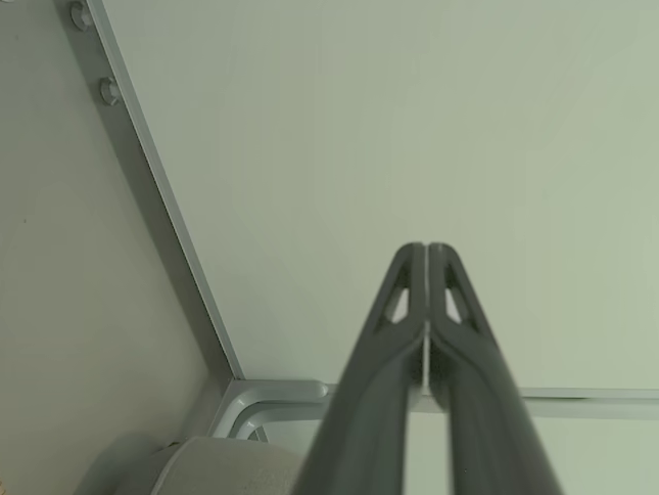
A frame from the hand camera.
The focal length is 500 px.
the pale wall panel near (575, 83) camera distance (inches): 21.1
the spot at pixel (237, 335)–the pale wall panel near (575, 83) distance (inches): 26.6
spatial distance the spot at pixel (54, 244) to the spot at pixel (550, 416) (inches): 31.3
depth to the spot at pixel (15, 71) (inches): 24.1
distance camera to the spot at pixel (333, 314) (inches): 32.8
distance between the spot at pixel (333, 314) and the spot at pixel (15, 71) (inches): 20.9
